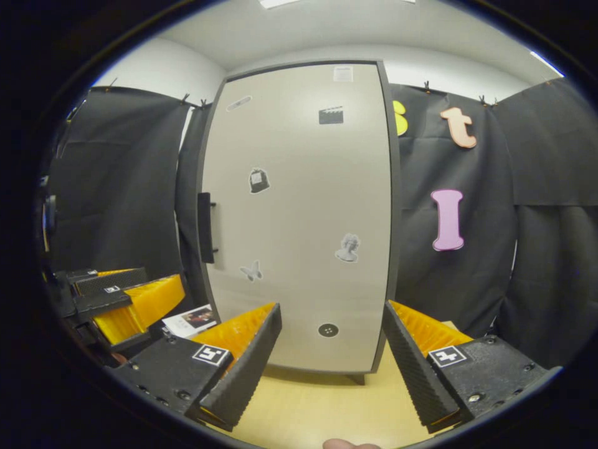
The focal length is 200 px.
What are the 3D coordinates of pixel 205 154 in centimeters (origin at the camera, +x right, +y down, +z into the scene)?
(-15.2, -12.3, 27.4)

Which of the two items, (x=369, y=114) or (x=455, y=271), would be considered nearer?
(x=369, y=114)

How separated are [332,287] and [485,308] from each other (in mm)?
950

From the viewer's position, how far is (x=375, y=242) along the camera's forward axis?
0.22 metres

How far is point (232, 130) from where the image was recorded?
10.26 inches

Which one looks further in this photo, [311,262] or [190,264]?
[190,264]

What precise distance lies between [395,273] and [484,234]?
0.74 m

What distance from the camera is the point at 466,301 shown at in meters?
0.59

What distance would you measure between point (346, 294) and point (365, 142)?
0.716ft

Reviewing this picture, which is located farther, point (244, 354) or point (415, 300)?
point (415, 300)

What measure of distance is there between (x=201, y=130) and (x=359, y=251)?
1.12 metres

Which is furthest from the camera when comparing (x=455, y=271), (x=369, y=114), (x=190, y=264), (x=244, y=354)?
(x=190, y=264)

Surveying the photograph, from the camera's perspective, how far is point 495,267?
1.753 feet

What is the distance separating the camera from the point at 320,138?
0.752 feet

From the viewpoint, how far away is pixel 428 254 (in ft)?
2.15

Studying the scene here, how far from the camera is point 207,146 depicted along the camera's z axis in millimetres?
273

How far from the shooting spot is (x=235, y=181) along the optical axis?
262mm

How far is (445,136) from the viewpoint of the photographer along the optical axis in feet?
2.06

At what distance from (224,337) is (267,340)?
31 millimetres

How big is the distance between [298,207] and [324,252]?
0.07 meters

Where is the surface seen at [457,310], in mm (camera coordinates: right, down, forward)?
(691, 443, 601)

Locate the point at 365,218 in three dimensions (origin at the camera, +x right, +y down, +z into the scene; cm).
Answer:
(7.8, -0.8, 22.3)

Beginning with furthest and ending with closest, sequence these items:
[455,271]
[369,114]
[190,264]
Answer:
[190,264], [455,271], [369,114]
